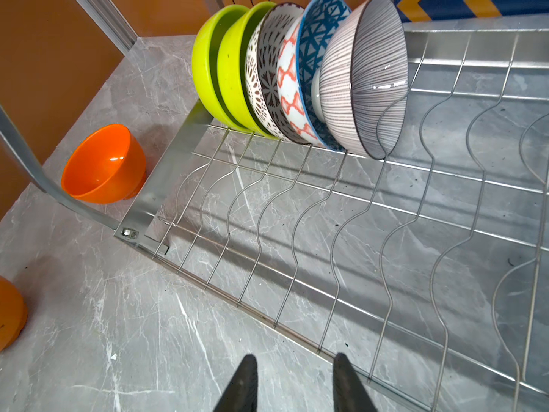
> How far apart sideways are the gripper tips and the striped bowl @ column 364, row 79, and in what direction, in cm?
6.7 to the right
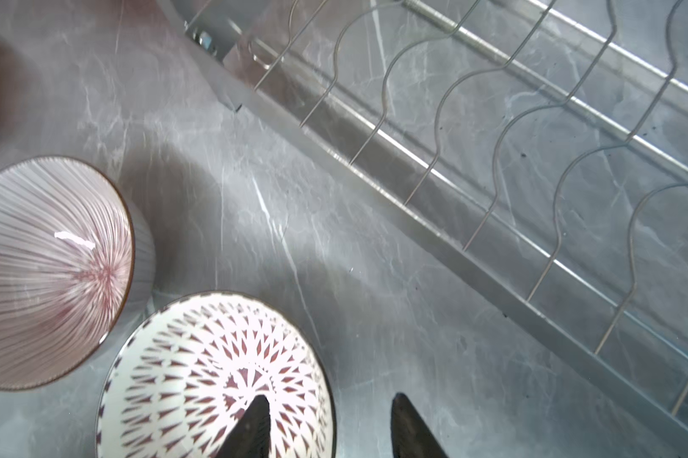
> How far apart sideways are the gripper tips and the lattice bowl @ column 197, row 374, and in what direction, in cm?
8.3 to the left
